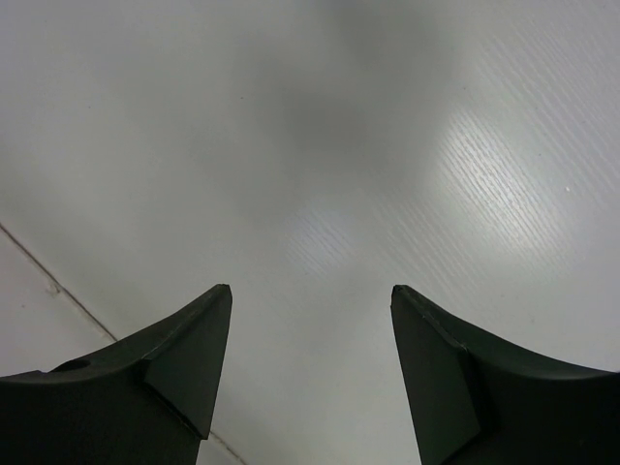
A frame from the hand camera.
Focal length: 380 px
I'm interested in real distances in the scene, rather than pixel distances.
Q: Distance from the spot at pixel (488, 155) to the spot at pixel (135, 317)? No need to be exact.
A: approx 35 centimeters
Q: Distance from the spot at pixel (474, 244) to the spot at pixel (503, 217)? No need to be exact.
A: approx 3 centimeters
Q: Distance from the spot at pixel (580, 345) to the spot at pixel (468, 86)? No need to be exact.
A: approx 21 centimeters
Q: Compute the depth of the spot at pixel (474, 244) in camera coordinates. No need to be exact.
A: The spot at pixel (474, 244) sits about 27 centimeters away.
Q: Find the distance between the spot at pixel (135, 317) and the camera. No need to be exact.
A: I'd estimate 38 centimeters.
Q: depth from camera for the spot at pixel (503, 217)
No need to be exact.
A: I'd say 26 centimeters.
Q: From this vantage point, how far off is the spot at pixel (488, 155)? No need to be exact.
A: Roughly 25 centimeters from the viewpoint.
